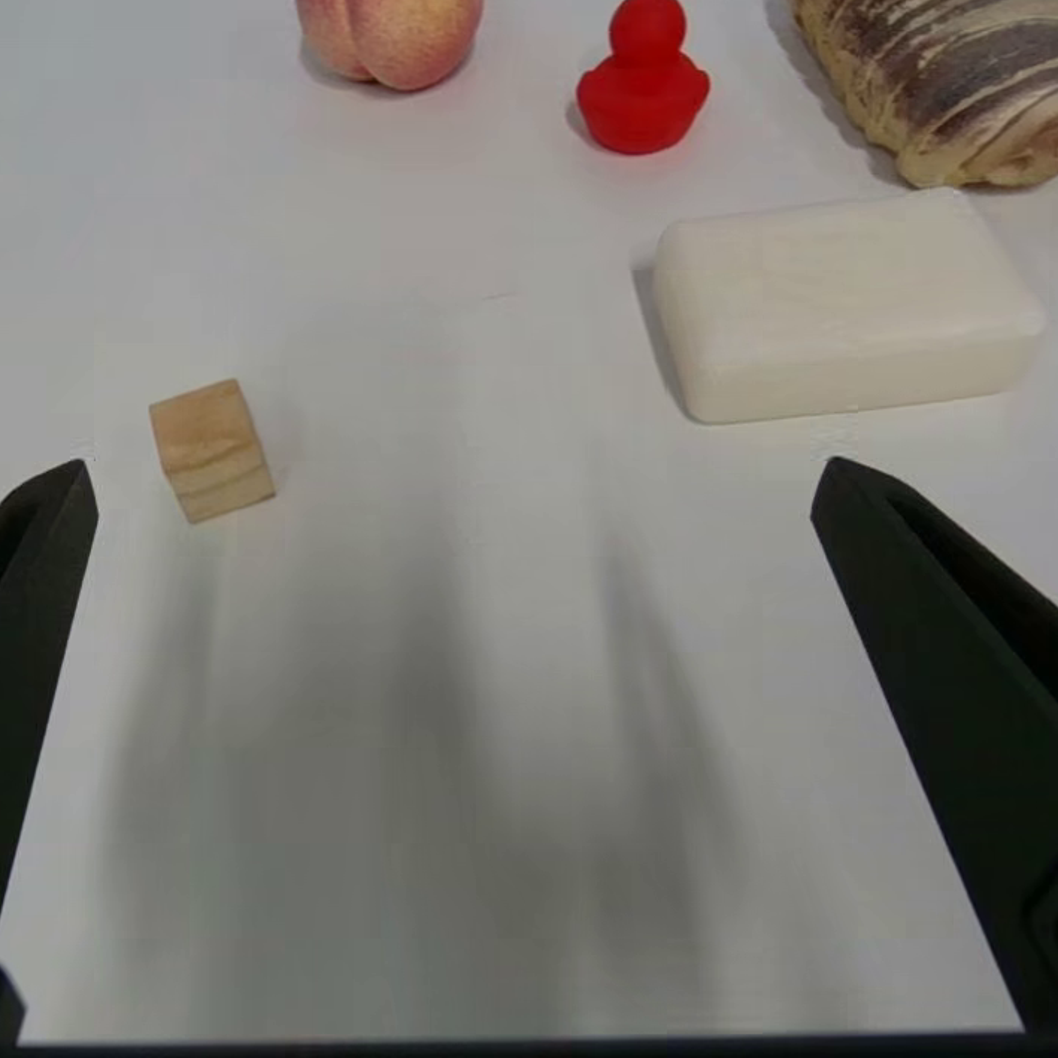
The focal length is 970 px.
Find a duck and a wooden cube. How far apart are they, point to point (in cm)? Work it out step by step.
Duck: pixel (645, 76), depth ≈ 32.8 cm
Wooden cube: pixel (211, 449), depth ≈ 24.4 cm
Difference in the image plane ≈ 19.0 cm
Depth difference = 32.8 - 24.4 = 8.4 cm
Total distance = √(difference in the image plane² + depth difference²) = √(19.0² + 8.4²) = 20.8 cm
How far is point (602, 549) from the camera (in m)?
0.239
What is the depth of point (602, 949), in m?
0.182
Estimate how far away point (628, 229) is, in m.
0.317
